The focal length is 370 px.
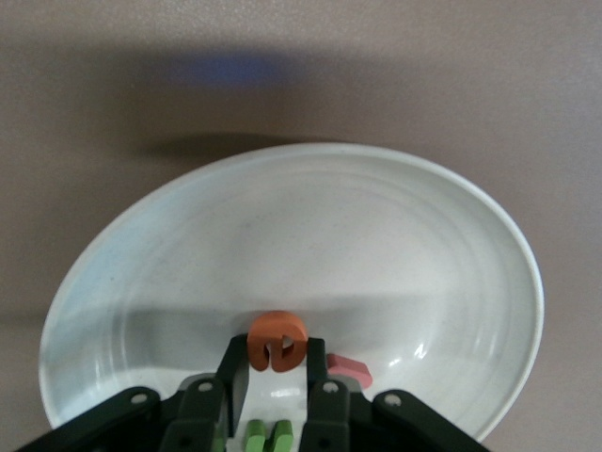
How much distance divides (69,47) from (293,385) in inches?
6.37

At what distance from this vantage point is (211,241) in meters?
0.138

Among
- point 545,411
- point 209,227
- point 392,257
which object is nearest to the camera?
point 209,227

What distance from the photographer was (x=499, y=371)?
171 millimetres

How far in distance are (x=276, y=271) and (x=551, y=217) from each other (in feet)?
0.411

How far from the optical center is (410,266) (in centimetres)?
15.7

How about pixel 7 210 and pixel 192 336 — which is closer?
pixel 7 210

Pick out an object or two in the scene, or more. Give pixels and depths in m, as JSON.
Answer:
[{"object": "beige plate", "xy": [376, 236], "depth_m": 0.149}]

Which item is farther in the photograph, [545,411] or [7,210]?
[545,411]

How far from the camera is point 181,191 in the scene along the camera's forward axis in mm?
110

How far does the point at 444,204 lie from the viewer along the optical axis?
0.138m

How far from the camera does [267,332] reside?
0.150 metres

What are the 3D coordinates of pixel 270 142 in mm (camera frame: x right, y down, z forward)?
(-12, -30, 130)

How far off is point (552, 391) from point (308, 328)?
16.1 centimetres

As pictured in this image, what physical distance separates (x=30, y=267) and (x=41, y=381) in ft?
0.136

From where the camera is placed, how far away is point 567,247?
17.0 cm

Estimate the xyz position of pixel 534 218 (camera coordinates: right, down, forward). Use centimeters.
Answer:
(10.3, -0.4, 16.1)

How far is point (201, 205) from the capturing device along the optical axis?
0.408ft
